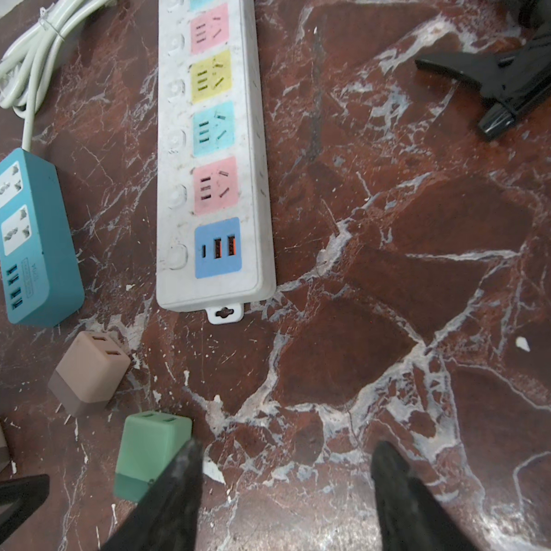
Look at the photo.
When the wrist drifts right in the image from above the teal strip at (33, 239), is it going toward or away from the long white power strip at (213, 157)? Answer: toward
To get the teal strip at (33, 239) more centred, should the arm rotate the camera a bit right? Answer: no
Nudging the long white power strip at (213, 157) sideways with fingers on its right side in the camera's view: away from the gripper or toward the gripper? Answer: away from the gripper
